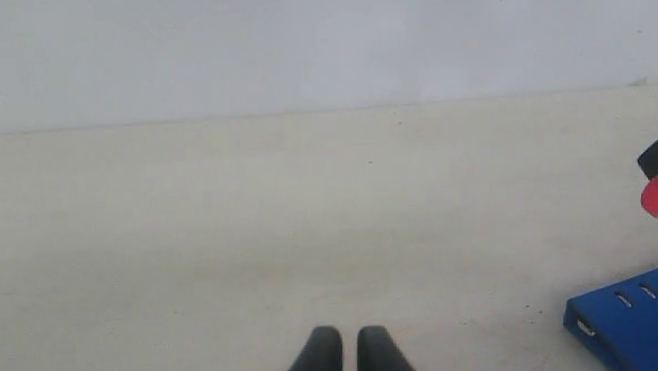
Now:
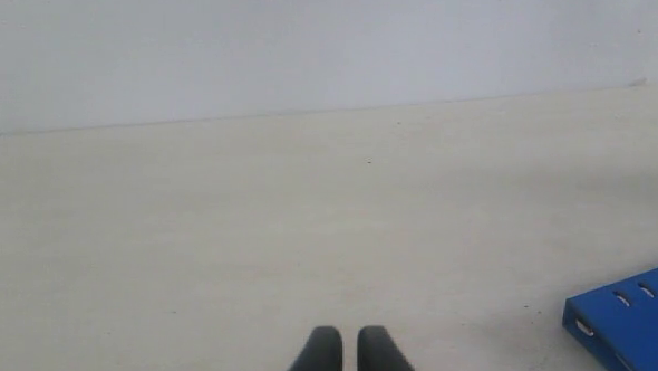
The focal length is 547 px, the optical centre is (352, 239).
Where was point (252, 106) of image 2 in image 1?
[253, 106]
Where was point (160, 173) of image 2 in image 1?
[160, 173]
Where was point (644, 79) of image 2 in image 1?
[644, 80]
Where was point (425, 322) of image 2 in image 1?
[426, 322]
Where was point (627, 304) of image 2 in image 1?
[628, 305]
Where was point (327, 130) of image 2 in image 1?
[328, 129]
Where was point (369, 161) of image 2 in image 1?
[370, 161]
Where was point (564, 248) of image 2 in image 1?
[565, 248]
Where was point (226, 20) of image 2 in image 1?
[227, 20]
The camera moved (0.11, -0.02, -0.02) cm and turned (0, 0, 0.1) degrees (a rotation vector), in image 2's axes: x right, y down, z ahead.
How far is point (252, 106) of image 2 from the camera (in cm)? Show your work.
In image 1: (253, 106)
Lens distortion: small
Without the rotation = (253, 106) rotated by (0, 0, -0.1) degrees = (253, 106)
Disparity in x = 253 - 252 = 1 px, too small to triangulate
Estimated depth ≈ 65.9 cm
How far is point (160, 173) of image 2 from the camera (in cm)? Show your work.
In image 1: (160, 173)
Lens distortion: small
Without the rotation = (160, 173) rotated by (0, 0, -0.1) degrees = (160, 173)
Disparity in x = 160 - 160 = 0 px, too small to triangulate
Estimated depth ≈ 55.3 cm
